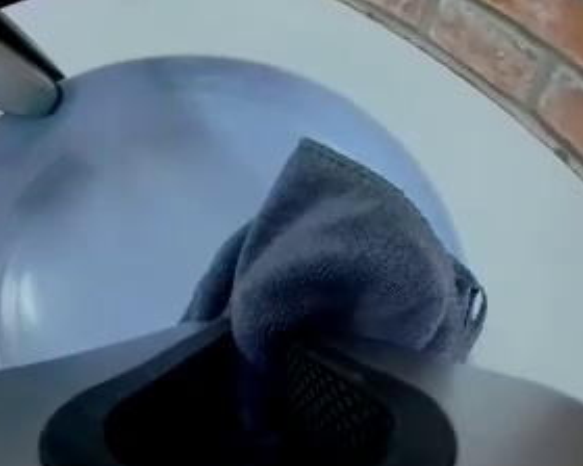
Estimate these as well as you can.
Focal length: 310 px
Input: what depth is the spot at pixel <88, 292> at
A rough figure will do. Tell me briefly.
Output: 5 in.
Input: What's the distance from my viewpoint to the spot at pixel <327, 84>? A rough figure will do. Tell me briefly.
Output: Depth: 10 in.
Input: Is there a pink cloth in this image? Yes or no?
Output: No
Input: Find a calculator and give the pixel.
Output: The camera can't see the calculator from here.
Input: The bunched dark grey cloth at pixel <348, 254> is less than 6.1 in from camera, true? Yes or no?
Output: Yes
